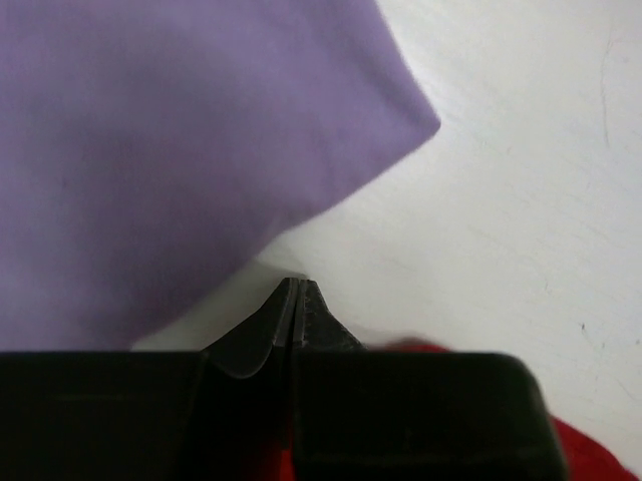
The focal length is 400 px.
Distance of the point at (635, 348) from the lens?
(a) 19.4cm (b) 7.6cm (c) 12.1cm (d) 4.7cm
a
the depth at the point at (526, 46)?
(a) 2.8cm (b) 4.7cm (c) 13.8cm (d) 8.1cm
c
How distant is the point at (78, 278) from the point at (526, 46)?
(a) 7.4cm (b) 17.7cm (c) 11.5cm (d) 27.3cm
b
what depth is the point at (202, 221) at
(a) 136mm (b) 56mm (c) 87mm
a
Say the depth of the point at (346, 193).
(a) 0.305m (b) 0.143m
b
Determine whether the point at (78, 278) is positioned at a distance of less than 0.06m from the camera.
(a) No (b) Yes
a
